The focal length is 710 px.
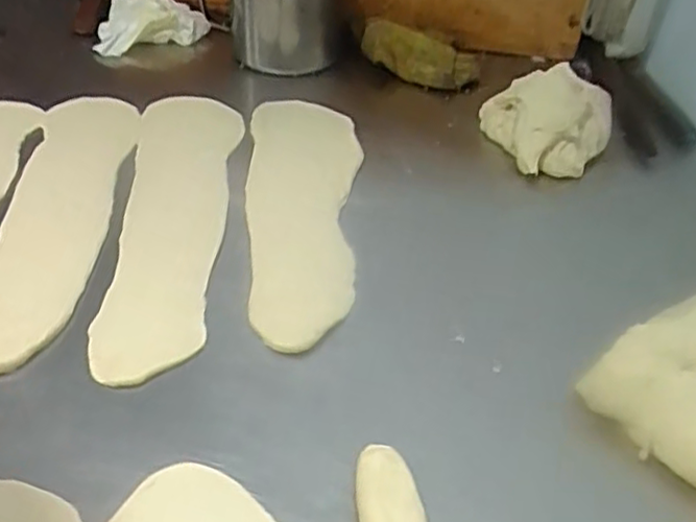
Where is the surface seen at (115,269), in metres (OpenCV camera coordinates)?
(-0.188, 0.007, 0.572)

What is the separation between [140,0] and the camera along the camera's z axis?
0.858 m

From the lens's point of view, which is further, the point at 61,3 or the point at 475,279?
the point at 61,3

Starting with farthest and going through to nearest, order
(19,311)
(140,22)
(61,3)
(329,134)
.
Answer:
(61,3), (140,22), (329,134), (19,311)

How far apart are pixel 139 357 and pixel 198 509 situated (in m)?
0.128

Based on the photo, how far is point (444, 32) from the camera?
95.1 cm

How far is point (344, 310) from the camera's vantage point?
55.2 cm

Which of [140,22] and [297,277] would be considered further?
[140,22]

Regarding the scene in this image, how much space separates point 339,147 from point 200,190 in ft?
0.469

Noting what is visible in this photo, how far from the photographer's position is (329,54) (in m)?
0.834

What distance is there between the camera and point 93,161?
0.690 meters

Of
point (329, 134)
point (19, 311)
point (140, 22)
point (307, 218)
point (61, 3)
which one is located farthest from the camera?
point (61, 3)

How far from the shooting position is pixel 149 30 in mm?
843

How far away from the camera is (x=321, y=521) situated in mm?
412

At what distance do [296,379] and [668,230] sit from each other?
0.401m

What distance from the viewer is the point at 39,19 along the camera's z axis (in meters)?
1.138

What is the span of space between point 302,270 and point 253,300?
5.0 cm

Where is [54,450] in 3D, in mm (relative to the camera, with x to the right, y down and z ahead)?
(-182, 117, 438)

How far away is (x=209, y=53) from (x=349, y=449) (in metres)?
0.619

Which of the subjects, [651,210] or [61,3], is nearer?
[651,210]

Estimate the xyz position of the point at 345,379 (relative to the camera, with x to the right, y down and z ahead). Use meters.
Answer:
(-0.001, 0.082, 0.493)

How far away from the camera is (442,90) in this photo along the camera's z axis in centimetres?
85.7

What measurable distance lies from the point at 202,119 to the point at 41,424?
38.7cm
